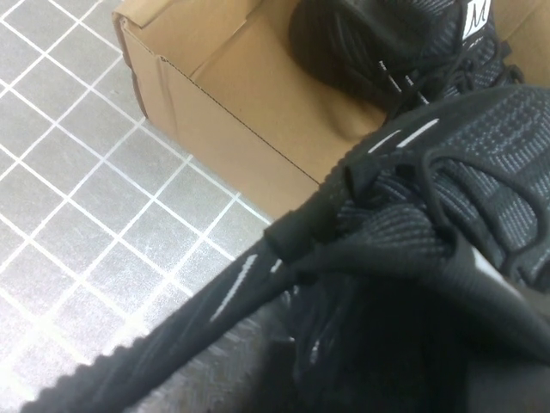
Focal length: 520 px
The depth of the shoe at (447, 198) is 0.139 m.
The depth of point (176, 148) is 0.407 m.
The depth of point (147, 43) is 0.322 m.
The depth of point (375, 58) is 0.367 m.
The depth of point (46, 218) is 0.383 m.
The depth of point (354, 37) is 0.371 m.
